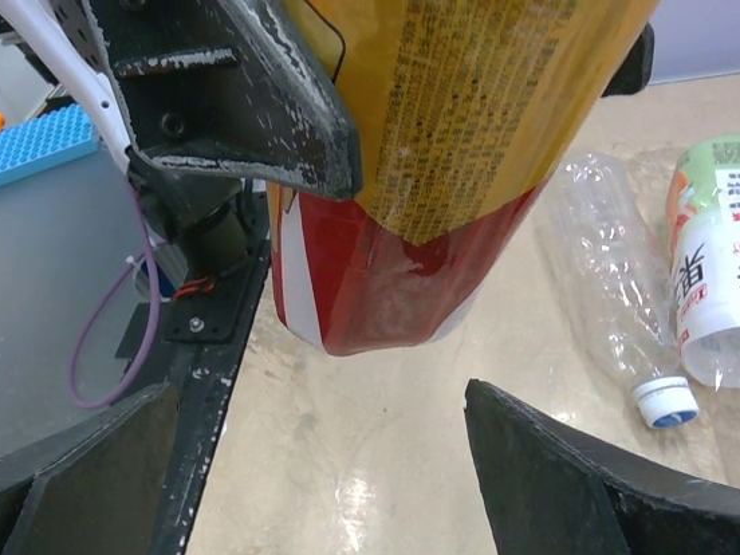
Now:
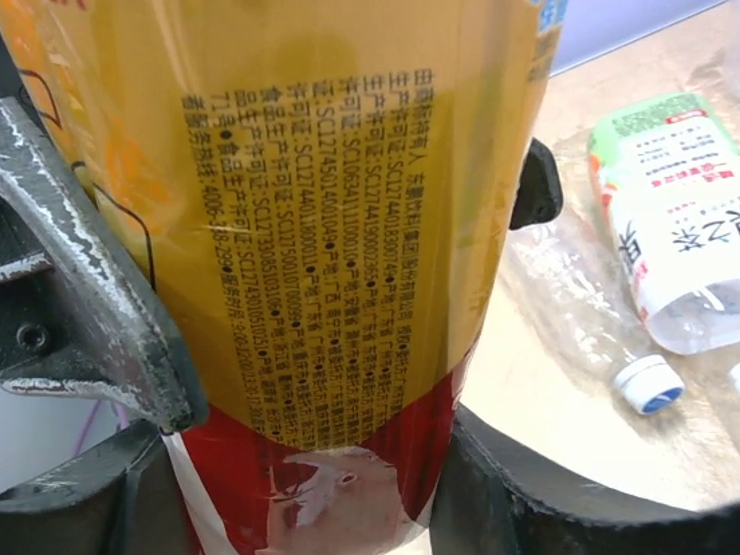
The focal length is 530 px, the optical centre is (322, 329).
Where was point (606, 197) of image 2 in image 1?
[682, 218]
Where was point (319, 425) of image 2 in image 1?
moved
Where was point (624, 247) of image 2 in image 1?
[686, 269]
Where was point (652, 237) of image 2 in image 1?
[717, 267]
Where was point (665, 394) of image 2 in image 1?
[679, 414]
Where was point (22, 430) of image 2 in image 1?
[40, 283]
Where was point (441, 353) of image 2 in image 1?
moved
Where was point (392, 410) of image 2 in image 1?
moved
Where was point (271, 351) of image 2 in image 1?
moved
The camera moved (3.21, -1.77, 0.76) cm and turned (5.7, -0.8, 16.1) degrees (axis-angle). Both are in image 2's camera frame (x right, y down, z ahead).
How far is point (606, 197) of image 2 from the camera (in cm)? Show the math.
Match in image 1: (682, 218)
Lens distortion: small
Corrected for the turn = (682, 218) rotated by (-5.7, 0.8, -16.1) degrees = (647, 176)
Shift in x = 647 - 606 = 41 px
Pixels from centre = 647 - 322 = 325 px
Depth = (focal length · move right - pixels from centre · move ahead) / shift = (530 · 3.21 - 325 · 0.76) / 41 = (1701.3 - 247) / 41 = 1454.3 / 41 = 35.5 cm
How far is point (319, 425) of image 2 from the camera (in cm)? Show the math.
Match in image 1: it moved, so can't triangulate
Depth ≈ 8.8 cm
